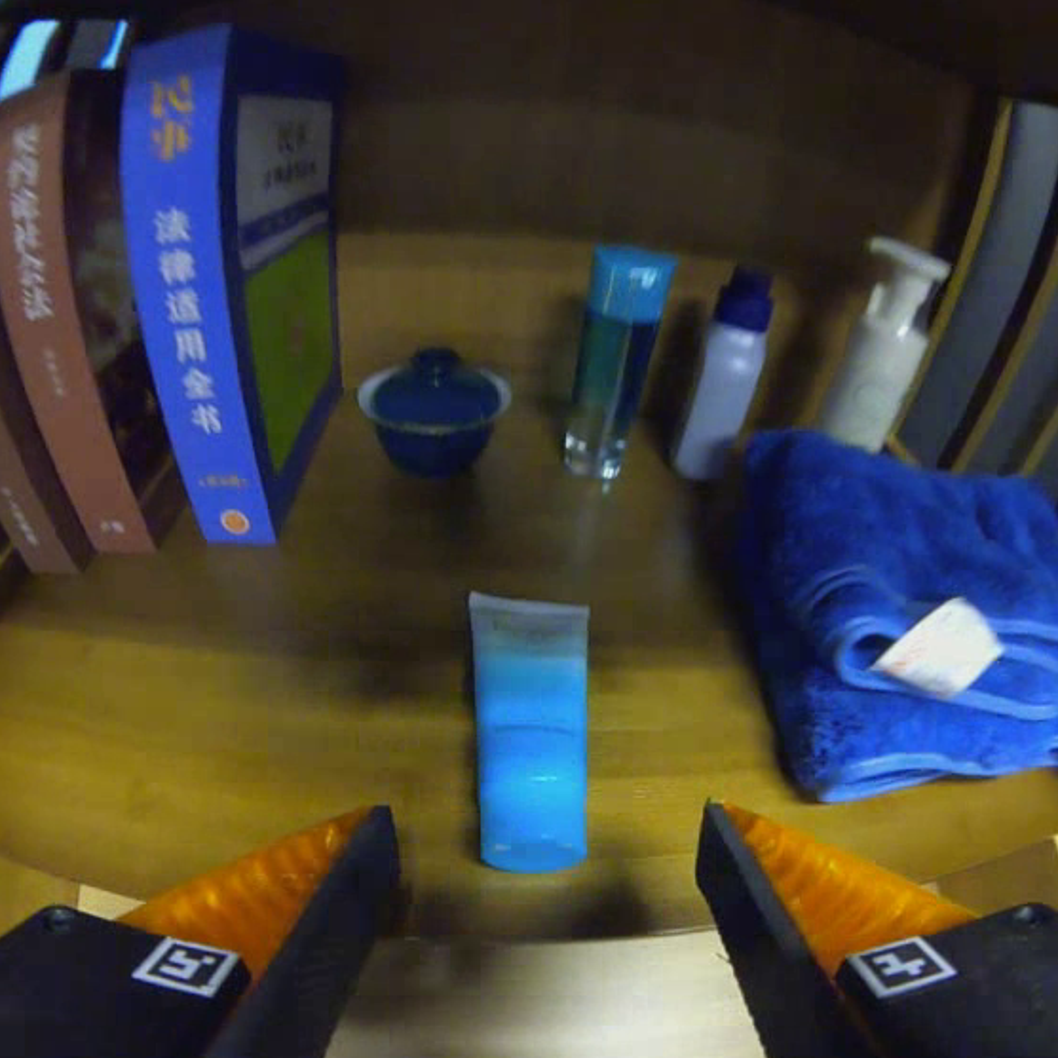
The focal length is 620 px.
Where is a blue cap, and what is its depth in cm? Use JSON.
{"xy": [529, 789], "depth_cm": 17.6}
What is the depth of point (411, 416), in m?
0.28
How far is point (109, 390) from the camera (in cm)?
19.3
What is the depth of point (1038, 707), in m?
0.18
